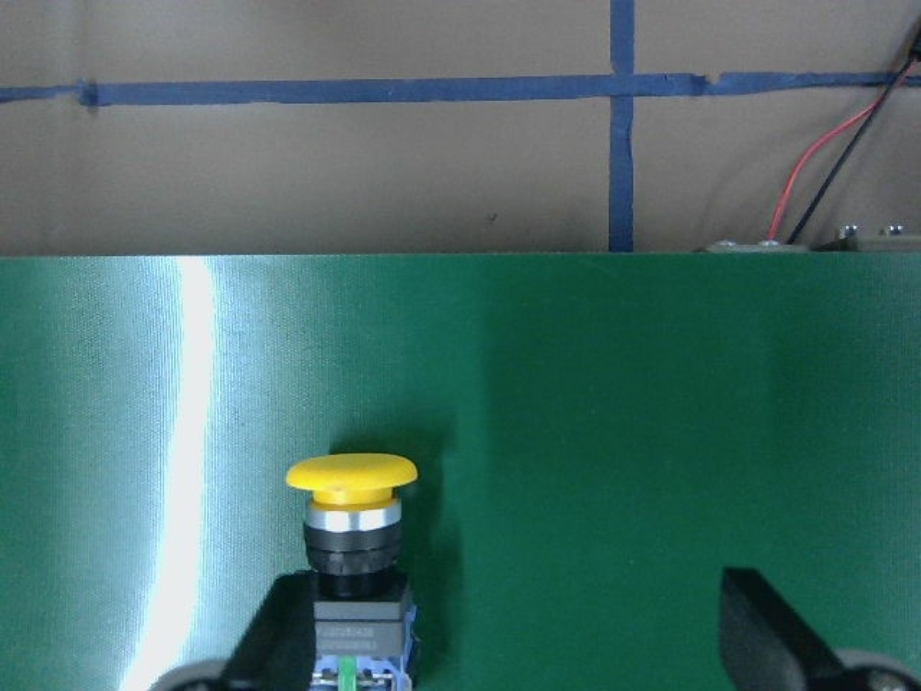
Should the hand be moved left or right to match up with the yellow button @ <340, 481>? left
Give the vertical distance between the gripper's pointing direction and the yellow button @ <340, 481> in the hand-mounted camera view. 1.2 centimetres up
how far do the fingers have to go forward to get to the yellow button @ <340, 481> 4.3 centimetres
